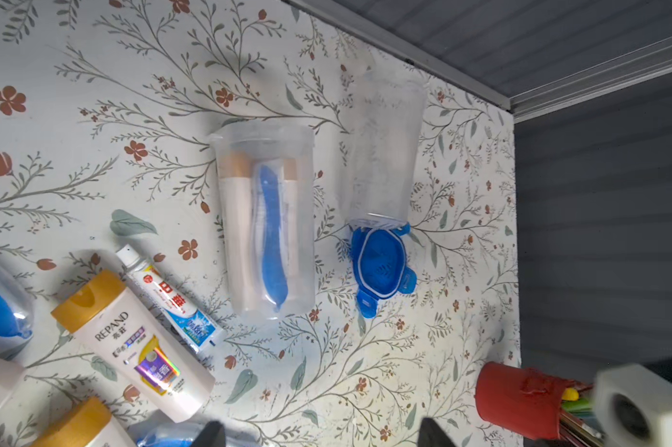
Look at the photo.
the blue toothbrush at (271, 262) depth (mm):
258
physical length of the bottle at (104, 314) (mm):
116
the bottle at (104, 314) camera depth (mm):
215
